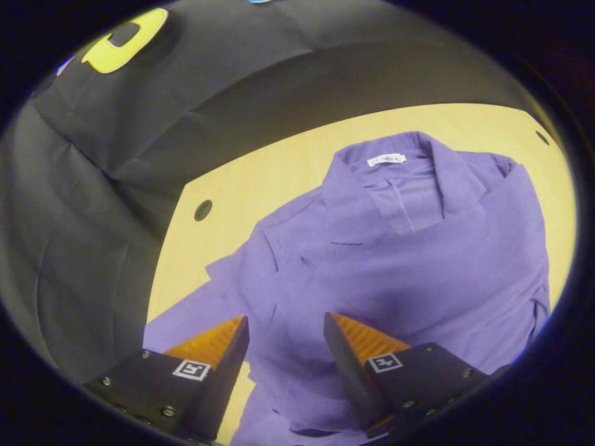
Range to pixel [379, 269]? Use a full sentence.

Judging by eye, pixel [379, 269] is 175 mm from the camera.

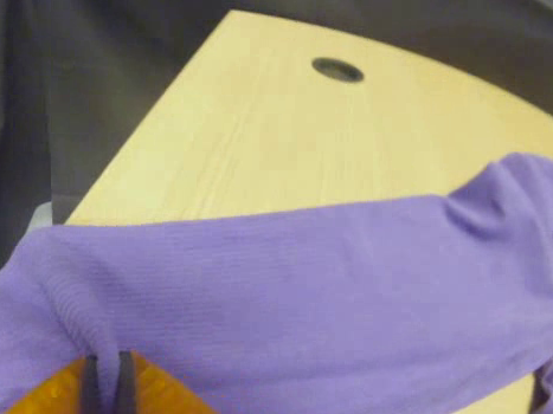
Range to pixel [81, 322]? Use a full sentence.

Judging by eye, pixel [81, 322] is 130 mm from the camera.

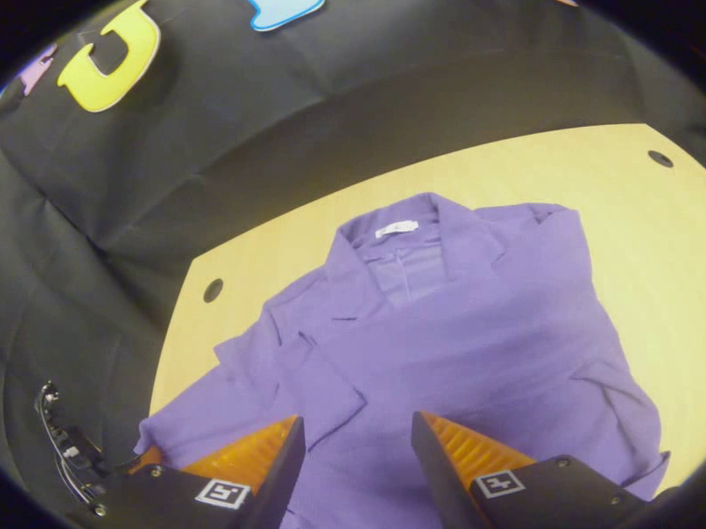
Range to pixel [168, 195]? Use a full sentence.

Judging by eye, pixel [168, 195] is 505 mm from the camera.

